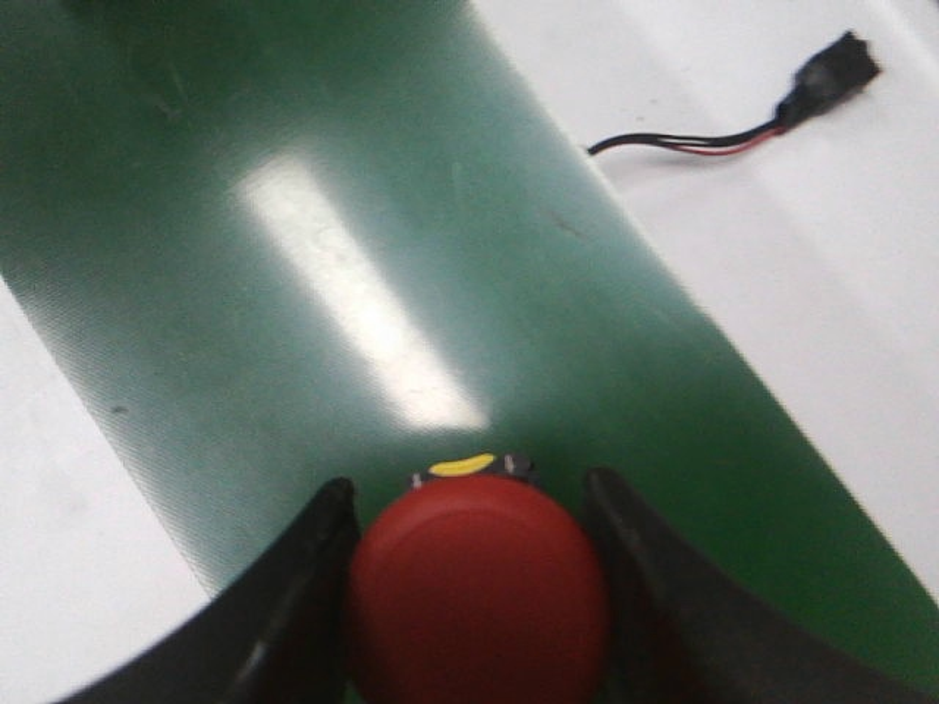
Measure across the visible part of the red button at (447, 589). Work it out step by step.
Actual span ≈ 3.3 cm
Endpoints: (349, 589), (605, 589)
Apparent span = 605 - 349 = 256 px
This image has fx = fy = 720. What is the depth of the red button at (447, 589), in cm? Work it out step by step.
Distance from the camera = focal length · actual span / apparent span = 720 · 3.3 / 256 = 9.3 cm
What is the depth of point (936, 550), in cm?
25.5
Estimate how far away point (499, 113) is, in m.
0.202
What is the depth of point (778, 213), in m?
0.273
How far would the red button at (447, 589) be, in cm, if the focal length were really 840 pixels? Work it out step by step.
Distance from the camera = focal length · actual span / apparent span = 840 · 3.3 / 256 = 10.8 cm
